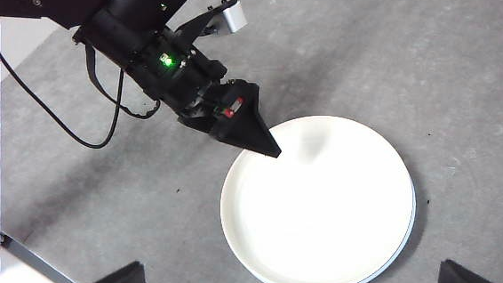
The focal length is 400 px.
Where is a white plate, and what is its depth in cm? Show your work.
Pixel: (317, 204)
Endpoints: (244, 266), (393, 147)
Size in pixels = √((393 − 244)² + (266 − 147)²) = 191 px
Real size ≈ 20.1 cm
Distance from the camera = focal length × real size ÷ size in pixels = 400 × 20.1 ÷ 191 = 42.1 cm
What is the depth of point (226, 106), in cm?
35.8
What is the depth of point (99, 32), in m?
0.316
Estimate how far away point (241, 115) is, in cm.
37.4
